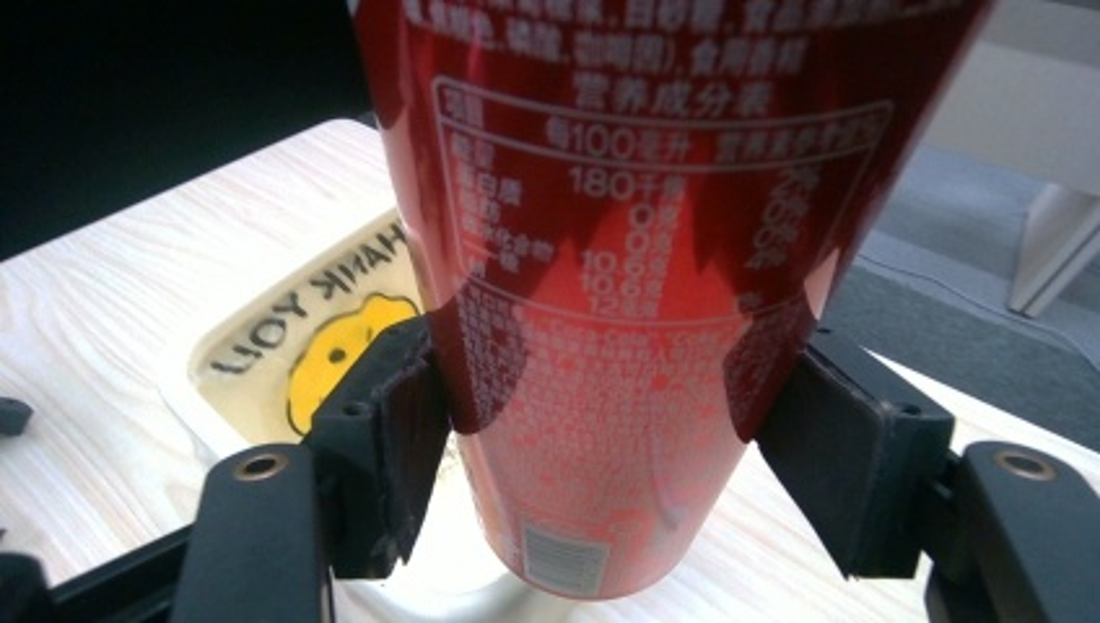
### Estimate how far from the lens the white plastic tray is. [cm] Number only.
22.6

